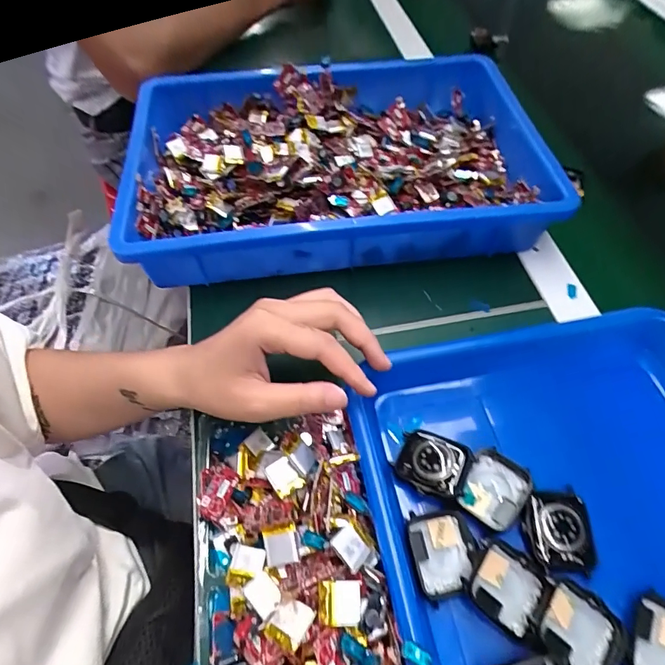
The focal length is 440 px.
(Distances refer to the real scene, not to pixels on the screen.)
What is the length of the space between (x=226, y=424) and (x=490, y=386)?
0.611 ft

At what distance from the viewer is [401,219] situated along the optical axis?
0.323 meters

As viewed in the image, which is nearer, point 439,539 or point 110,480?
point 439,539

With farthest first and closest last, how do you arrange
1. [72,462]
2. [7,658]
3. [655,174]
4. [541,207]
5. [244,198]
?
[655,174] > [72,462] > [244,198] > [541,207] > [7,658]

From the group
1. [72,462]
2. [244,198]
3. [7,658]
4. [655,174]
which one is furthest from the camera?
[655,174]

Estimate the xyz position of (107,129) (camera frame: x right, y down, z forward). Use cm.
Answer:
(-40.6, -36.7, 78.5)

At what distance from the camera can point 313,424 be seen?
0.947 ft

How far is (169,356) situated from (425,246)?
21.7 centimetres

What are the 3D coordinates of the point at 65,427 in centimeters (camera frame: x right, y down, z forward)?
(-21.2, 7.6, 34.6)

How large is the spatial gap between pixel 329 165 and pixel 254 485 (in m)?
0.296

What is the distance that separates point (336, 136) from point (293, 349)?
0.319 m

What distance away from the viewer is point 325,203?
38.6 cm

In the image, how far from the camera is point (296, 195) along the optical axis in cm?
40.0

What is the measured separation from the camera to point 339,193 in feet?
1.225

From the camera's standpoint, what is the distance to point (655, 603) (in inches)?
9.00

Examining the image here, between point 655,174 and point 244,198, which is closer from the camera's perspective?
point 244,198

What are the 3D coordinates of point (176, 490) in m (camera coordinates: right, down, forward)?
(-0.168, 0.170, 0.466)

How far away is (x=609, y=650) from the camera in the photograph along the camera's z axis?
0.721ft

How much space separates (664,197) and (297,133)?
1.422 meters

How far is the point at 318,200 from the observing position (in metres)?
0.391

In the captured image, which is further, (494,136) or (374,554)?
(494,136)

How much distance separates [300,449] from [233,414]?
46 mm

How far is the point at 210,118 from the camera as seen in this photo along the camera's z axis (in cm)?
49.3
